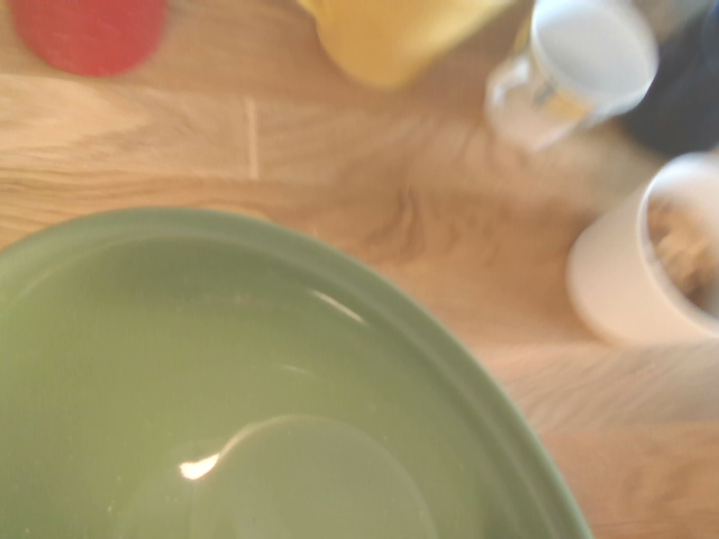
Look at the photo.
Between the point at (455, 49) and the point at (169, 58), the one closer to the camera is the point at (169, 58).
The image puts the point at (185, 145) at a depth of 36.2 cm.
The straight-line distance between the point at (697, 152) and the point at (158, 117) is 33.5 cm.
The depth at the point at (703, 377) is 41.5 cm.
